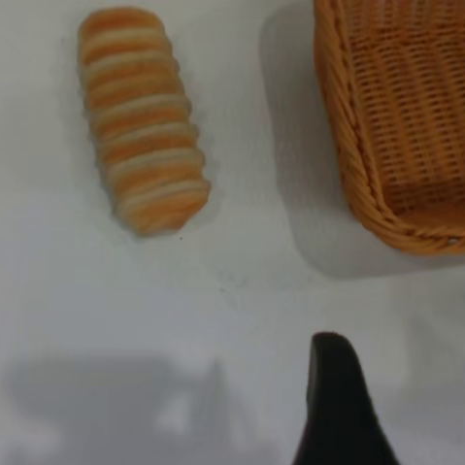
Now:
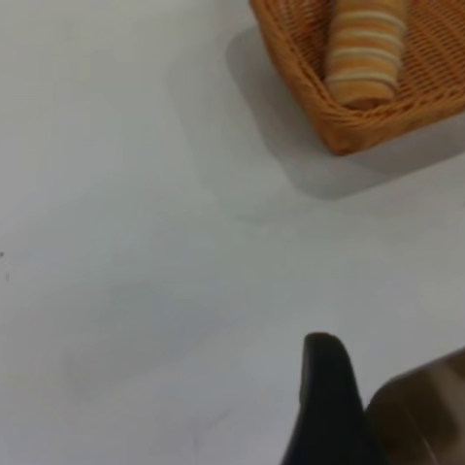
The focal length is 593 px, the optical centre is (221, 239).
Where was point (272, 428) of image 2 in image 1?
out of view
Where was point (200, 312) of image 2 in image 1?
[166, 406]
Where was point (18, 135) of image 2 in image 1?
[7, 78]
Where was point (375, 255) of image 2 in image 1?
[402, 391]
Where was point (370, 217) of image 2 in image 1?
[413, 336]
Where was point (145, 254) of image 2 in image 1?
[121, 303]
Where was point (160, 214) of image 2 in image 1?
[158, 249]
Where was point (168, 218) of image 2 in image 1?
[165, 260]
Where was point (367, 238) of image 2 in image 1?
[401, 364]
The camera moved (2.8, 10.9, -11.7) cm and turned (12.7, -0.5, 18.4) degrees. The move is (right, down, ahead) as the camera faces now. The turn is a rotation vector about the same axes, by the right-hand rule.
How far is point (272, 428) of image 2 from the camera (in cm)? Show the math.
Match in image 1: out of view, so can't triangulate
Depth ≈ 36.5 cm
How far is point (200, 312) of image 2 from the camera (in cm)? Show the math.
Match in image 1: (166, 406)
Lens distortion: small
Without the rotation = (166, 406) rotated by (-12.7, 0.5, -18.4) degrees = (249, 567)
Shift in y = 567 - 312 = 255 px
Pixels from centre = 567 - 239 = 328 px
Depth = (focal length · move down - pixels from centre · move ahead) / shift = (593 · 10.9 - 328 · (-11.7)) / 255 = (6463.7 - (-3837.6)) / 255 = 10301.3 / 255 = 40.4 cm
